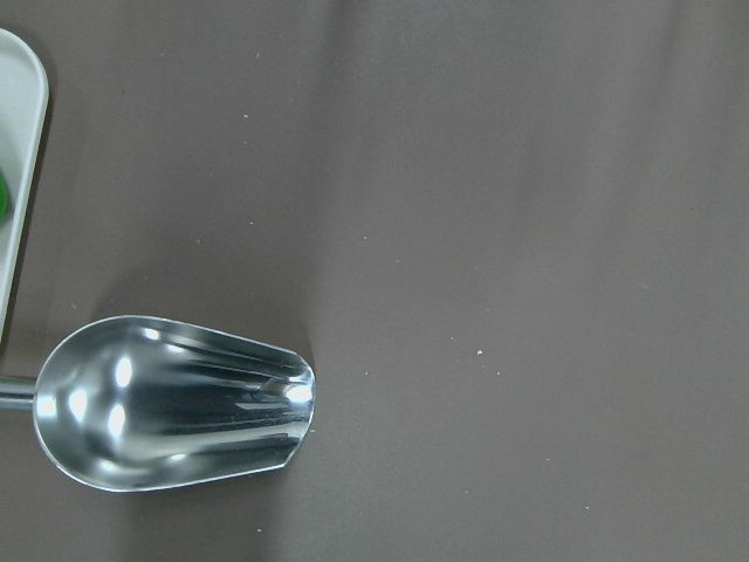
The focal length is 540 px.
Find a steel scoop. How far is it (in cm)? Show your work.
Position in the image: (177, 403)
Edge pixels: (169, 320), (177, 486)
Span in the image = √((177 - 169)² + (486 - 320)²) = 166 px
Real span ≈ 9.7 cm
Distance = focal length × real span / span in the image = 540 × 9.7 / 166 = 31.6 cm
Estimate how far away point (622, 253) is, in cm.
33.3
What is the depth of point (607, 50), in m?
0.33
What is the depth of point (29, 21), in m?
0.32
